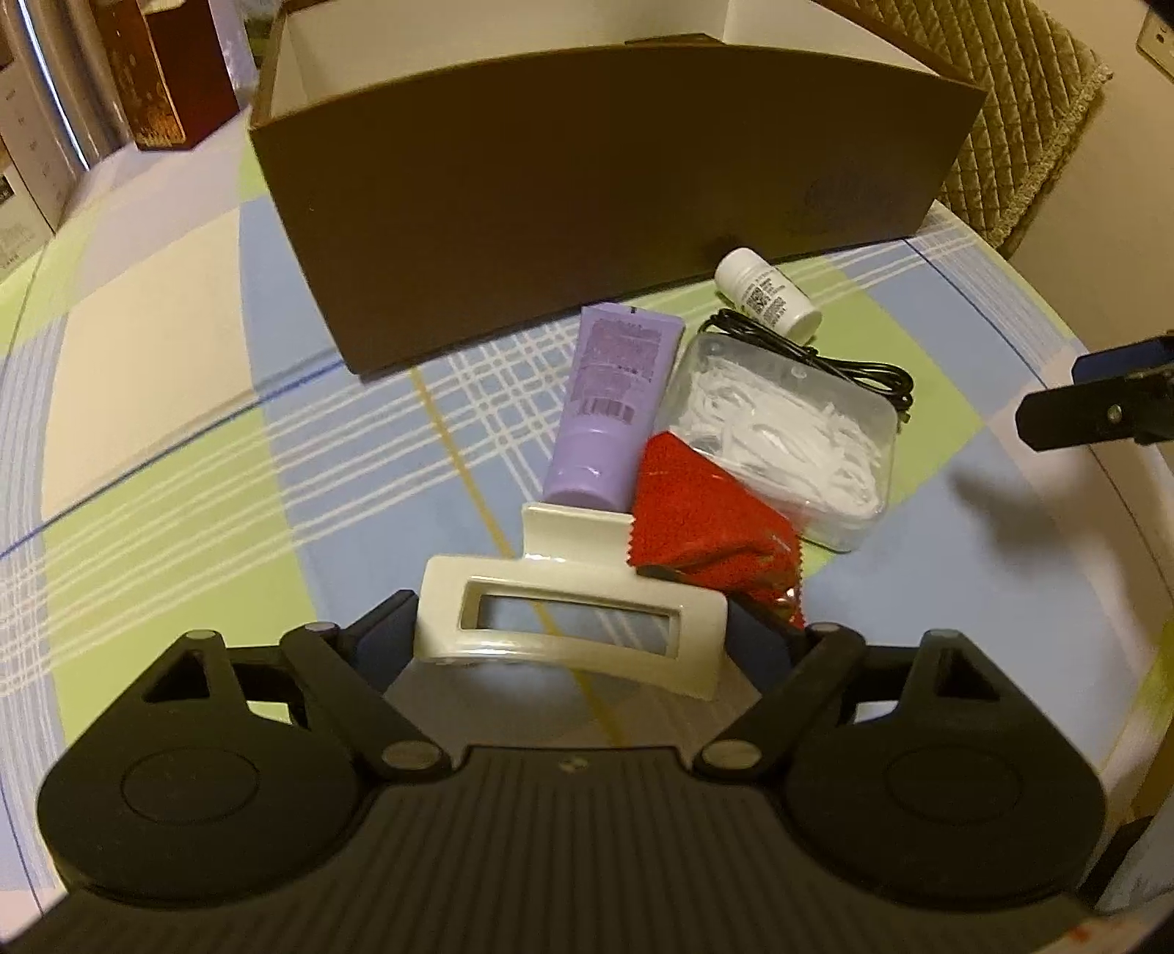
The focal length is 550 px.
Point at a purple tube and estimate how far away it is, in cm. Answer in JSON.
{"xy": [625, 349], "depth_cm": 20.6}
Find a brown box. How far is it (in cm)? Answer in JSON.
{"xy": [470, 166], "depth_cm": 15.0}
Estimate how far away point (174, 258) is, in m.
0.26
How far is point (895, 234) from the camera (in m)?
0.27
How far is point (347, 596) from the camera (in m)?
0.17
